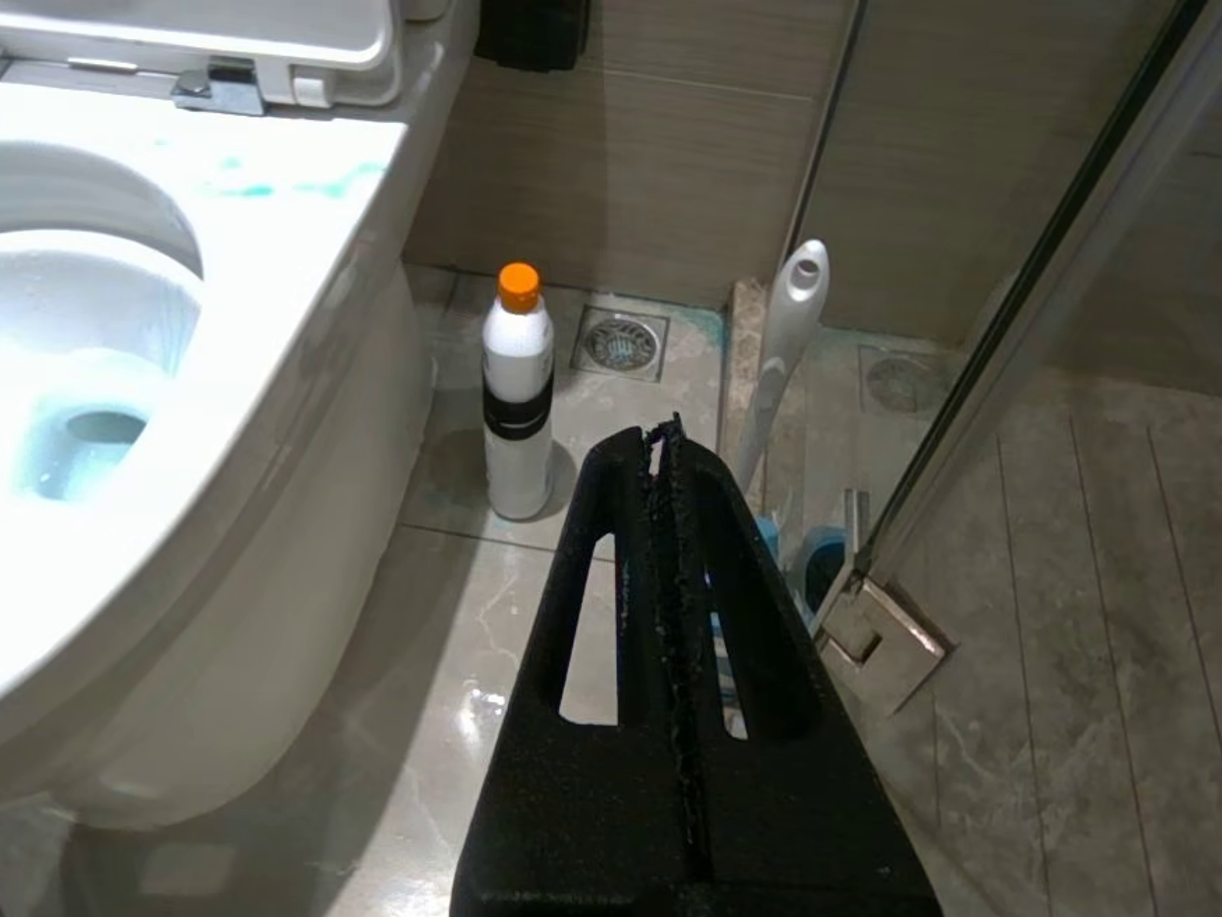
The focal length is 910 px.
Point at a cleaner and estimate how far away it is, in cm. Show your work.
Location: (519, 394)
Opposite edges: (481, 390), (553, 390)
Span in the image = 553 − 481 = 72 px
True span ≈ 5.9 cm
Depth = focal length × true span / span in the image = 910 × 5.9 / 72 = 74.6 cm
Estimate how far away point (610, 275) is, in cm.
104.9
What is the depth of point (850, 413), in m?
0.907
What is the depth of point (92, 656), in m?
0.398
